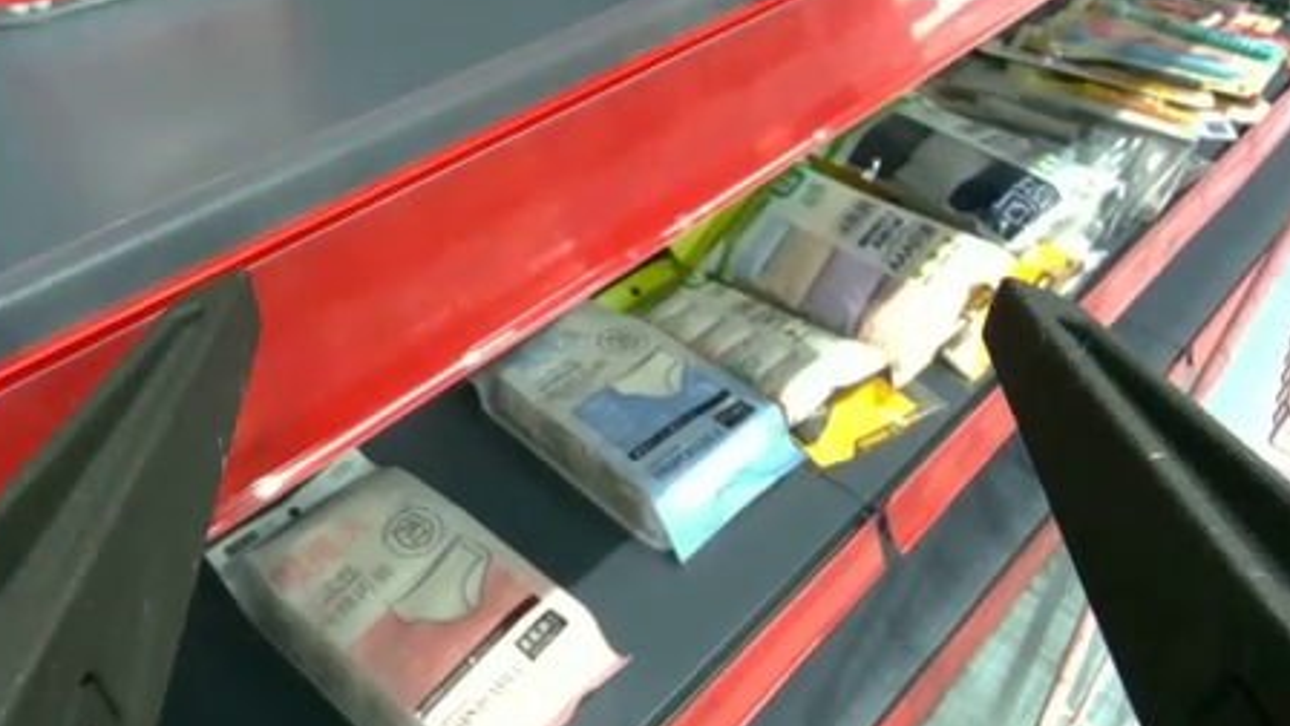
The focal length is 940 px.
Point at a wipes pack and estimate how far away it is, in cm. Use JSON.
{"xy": [657, 433], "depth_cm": 61.1}
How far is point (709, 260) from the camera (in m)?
0.768
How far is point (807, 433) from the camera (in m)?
0.649
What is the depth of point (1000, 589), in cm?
100.8
